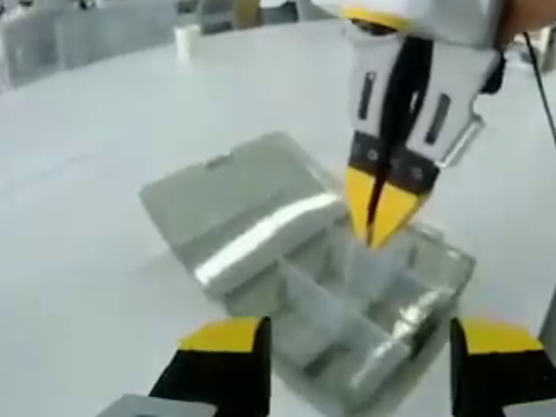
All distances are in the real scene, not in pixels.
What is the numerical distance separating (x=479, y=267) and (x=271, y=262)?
20.0 centimetres

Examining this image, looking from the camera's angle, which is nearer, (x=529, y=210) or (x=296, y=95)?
(x=529, y=210)

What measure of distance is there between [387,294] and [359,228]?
0.093m

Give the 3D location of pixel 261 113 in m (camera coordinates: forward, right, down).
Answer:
(0.595, -0.031, -0.159)

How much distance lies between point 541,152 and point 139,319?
0.625 metres

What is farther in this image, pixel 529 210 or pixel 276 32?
pixel 276 32

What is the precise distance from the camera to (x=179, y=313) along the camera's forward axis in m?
0.284

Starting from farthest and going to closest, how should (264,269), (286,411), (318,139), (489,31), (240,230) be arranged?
(318,139) > (240,230) > (264,269) > (286,411) > (489,31)

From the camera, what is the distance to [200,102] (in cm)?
64.4

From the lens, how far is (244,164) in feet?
1.112

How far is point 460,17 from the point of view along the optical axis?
103 millimetres

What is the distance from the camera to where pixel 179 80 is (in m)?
0.755

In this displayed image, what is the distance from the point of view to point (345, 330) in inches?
9.32

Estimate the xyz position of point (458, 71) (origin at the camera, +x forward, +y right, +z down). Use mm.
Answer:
(143, 83, -64)

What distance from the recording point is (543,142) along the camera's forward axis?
1.693ft

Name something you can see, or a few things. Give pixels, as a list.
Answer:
- table (0, 249)
- clear plastic box (364, 299)

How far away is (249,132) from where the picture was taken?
0.535 metres

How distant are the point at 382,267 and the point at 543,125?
1.958 ft
